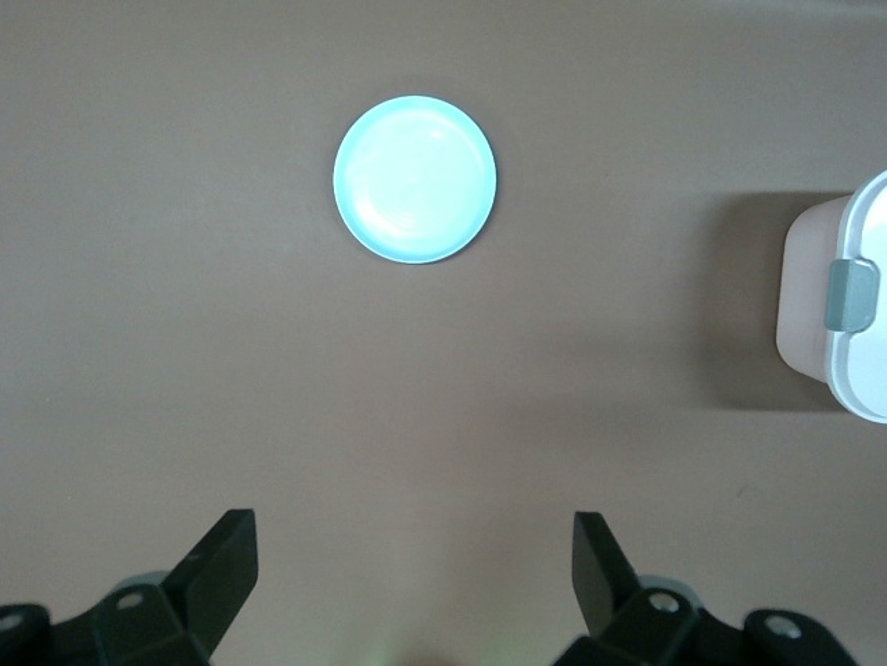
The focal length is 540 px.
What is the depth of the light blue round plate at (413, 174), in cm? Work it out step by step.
Actual span ≈ 18.6 cm
Edges: (415, 96), (415, 262)
Apparent span = 262 - 96 = 166 px
Depth = focal length × actual span / apparent span = 540 × 18.6 / 166 = 60.5 cm
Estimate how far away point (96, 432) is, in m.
0.682
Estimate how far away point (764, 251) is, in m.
0.625
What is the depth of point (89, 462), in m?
0.688
